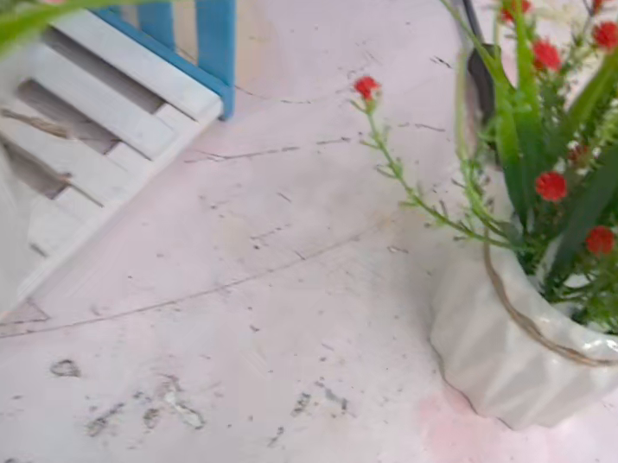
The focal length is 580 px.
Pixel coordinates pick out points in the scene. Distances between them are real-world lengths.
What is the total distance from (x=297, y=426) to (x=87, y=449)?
7.9cm

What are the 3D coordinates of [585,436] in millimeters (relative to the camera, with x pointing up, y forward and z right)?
(-90, 254, 130)

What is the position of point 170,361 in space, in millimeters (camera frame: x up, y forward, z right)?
(-51, 254, -56)

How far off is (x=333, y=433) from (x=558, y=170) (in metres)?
0.137

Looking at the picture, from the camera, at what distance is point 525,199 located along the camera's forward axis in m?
0.196

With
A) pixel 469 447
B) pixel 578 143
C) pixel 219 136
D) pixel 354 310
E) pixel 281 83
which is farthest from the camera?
pixel 281 83

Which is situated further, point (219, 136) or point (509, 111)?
point (219, 136)

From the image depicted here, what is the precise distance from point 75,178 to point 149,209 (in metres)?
0.034

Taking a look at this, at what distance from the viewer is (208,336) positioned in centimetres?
26.2

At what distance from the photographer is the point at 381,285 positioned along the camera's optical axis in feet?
0.932

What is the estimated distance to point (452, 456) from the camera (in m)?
0.244

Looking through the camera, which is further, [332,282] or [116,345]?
[332,282]

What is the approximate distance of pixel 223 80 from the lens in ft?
1.018

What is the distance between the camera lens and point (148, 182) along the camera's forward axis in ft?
0.966

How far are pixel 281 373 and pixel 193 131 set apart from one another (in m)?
0.123

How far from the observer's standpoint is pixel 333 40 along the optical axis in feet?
1.218

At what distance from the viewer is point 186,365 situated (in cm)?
25.4

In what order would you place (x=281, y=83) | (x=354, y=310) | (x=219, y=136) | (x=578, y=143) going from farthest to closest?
(x=281, y=83) > (x=219, y=136) > (x=354, y=310) > (x=578, y=143)

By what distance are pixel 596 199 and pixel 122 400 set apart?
0.632ft

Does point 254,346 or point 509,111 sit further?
point 254,346

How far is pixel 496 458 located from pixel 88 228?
203mm

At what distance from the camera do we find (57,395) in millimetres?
243

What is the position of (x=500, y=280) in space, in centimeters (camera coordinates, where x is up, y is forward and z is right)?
(-1.7, 20.9, 7.2)
